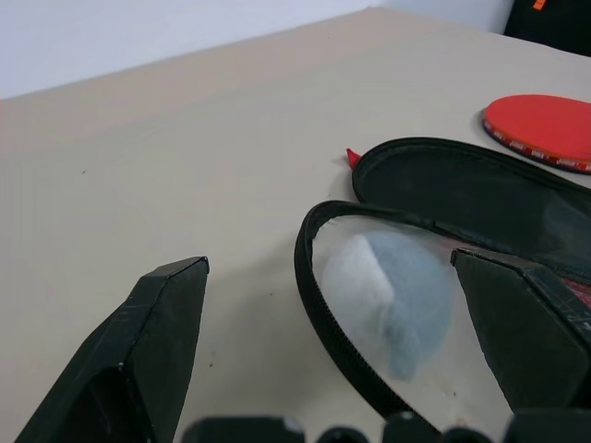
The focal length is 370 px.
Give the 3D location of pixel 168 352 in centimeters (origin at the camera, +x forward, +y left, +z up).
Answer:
(7.1, 2.5, -2.6)

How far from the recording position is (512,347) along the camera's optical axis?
0.076 metres

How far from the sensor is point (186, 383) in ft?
0.261

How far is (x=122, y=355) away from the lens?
0.191 feet

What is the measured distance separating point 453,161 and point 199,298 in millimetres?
305

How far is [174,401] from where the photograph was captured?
0.072 metres

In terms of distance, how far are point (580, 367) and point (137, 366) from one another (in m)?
0.074

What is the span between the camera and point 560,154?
1.129 ft

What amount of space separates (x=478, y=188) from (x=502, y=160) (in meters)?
0.055

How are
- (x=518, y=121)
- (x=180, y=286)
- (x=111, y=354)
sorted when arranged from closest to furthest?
(x=111, y=354) < (x=180, y=286) < (x=518, y=121)

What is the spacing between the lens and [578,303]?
0.215 feet

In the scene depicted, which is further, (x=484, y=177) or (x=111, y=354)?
(x=484, y=177)

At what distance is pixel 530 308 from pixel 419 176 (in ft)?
0.849

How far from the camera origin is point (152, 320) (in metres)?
0.066

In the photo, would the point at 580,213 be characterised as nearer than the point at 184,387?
No

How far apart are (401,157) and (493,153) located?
0.092 m

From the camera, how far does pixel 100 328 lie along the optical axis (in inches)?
2.52

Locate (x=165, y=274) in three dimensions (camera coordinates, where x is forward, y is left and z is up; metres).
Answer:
(0.079, 0.028, -0.011)

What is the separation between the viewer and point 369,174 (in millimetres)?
312

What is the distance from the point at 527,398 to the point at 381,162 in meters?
0.272

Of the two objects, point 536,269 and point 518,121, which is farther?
point 518,121

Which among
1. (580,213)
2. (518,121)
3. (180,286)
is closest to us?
(180,286)

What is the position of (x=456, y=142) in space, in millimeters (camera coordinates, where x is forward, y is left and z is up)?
(351, -158, 79)
